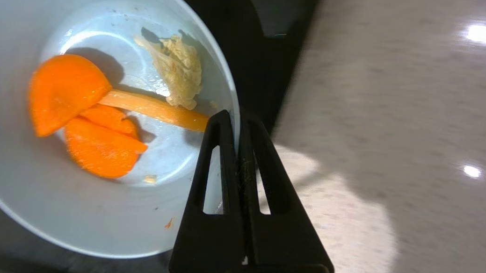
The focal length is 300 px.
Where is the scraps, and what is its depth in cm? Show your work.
Position in the image: (96, 116)
Edge pixels: (87, 109), (134, 126)
Size in pixels = √((134 − 87)² + (126 − 109)²) = 50 px
Real size ≈ 2.6 cm
Depth = focal length × real size ÷ size in pixels = 300 × 2.6 ÷ 50 = 15.6 cm
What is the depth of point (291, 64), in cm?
15.4
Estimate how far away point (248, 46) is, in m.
0.152
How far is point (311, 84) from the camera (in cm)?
15.8
